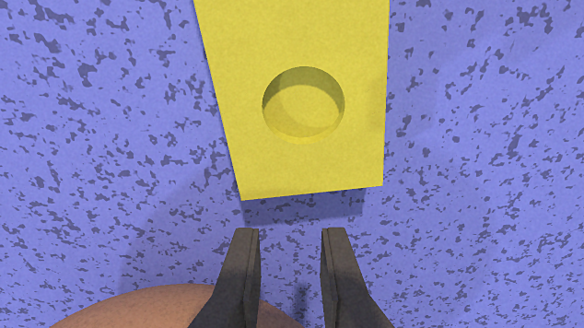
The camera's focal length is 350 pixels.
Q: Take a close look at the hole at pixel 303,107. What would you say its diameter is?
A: 2.8 cm
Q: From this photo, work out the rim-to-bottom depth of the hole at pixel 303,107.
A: 0.5 cm
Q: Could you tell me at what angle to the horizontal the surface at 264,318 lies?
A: 63°
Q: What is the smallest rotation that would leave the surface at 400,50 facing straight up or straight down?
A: 0°
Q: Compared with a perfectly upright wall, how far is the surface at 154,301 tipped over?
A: 27°
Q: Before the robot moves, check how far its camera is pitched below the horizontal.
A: 58°
